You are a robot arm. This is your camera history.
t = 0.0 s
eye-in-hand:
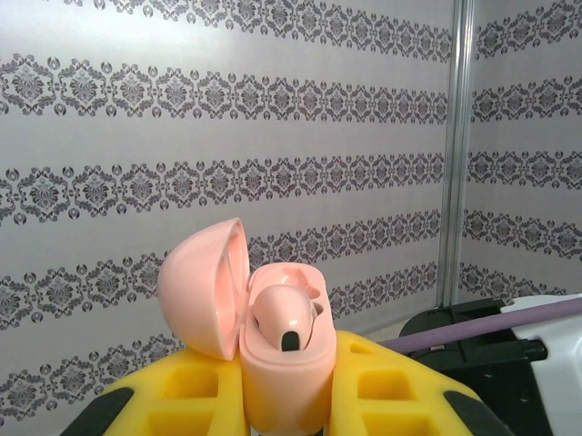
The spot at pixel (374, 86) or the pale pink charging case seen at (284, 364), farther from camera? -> The spot at pixel (374, 86) lies farther out.
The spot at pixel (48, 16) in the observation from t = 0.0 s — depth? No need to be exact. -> Depth: 43 cm.
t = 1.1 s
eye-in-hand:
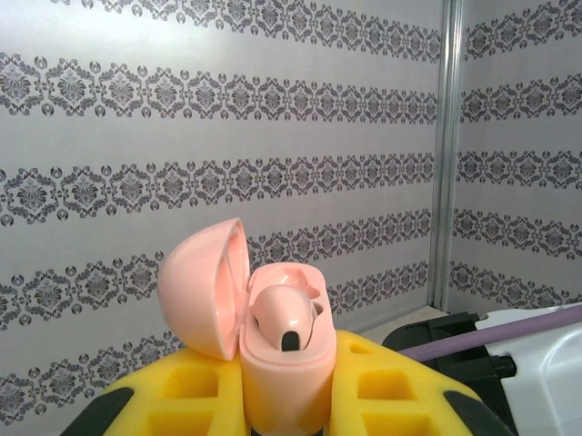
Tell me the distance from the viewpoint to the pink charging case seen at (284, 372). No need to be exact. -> I'd say 7 cm.
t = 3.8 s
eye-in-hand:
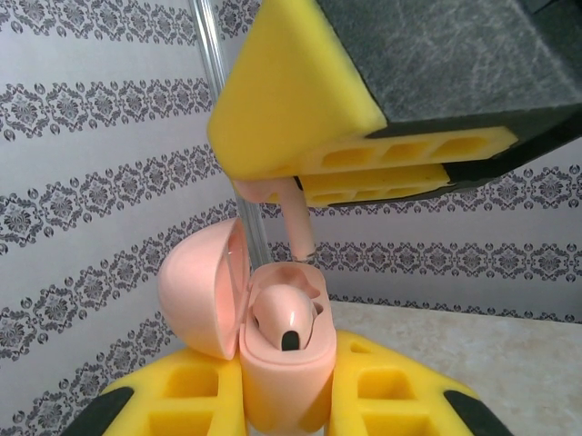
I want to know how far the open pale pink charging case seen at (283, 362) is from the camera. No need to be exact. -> Roughly 6 cm.
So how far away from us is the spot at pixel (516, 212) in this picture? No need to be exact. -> I'd say 60 cm.
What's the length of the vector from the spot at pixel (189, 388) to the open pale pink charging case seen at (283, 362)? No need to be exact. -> ~2 cm
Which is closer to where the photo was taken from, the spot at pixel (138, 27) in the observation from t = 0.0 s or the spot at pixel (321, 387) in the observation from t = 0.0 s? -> Should be the spot at pixel (321, 387) in the observation from t = 0.0 s.
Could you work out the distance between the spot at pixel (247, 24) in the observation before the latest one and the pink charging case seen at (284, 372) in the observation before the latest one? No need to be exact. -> Best guess: 61 cm.
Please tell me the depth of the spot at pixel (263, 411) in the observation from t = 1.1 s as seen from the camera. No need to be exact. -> Maybe 7 cm.
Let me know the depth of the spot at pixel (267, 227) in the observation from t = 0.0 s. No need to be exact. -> About 64 cm.
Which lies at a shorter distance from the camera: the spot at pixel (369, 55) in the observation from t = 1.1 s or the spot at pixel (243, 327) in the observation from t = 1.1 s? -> The spot at pixel (243, 327) in the observation from t = 1.1 s, it seems.
